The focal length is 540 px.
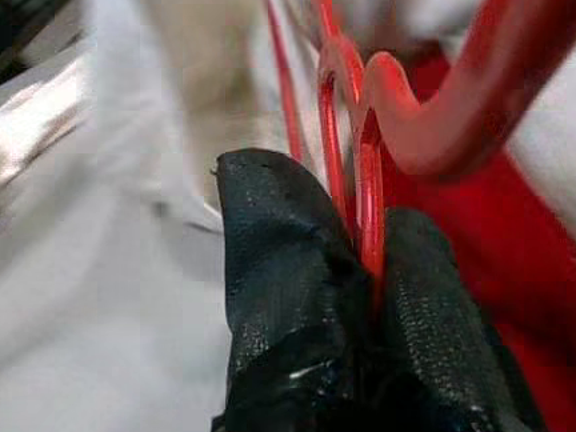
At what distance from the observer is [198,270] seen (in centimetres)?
27.2

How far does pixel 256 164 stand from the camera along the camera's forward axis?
0.081 meters

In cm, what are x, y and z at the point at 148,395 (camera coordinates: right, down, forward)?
(-5.8, 7.5, 23.6)

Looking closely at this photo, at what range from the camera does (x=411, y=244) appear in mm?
75

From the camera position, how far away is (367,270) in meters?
0.072

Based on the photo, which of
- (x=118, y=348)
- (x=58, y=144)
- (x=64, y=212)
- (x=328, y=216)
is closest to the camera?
(x=328, y=216)

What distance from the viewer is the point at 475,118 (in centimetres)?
5.1

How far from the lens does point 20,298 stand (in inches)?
14.06

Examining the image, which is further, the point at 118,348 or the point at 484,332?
the point at 118,348

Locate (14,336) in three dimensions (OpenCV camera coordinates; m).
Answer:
(-0.160, 0.070, 0.328)

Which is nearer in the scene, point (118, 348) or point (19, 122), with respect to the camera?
point (118, 348)

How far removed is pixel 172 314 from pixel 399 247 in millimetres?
204

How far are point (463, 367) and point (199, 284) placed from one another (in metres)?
0.215

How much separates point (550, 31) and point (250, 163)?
4.9 cm

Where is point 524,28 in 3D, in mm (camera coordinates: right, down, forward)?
(19, -15, 42)

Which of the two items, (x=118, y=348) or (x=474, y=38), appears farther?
(x=118, y=348)

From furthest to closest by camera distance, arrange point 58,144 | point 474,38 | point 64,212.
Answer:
point 58,144 > point 64,212 > point 474,38

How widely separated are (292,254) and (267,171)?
0.051 feet

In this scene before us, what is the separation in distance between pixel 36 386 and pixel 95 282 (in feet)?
0.202

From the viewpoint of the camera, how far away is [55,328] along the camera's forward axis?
30.9 centimetres

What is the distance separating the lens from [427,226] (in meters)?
0.080

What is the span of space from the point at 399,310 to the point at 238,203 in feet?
0.093

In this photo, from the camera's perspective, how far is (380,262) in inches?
2.91
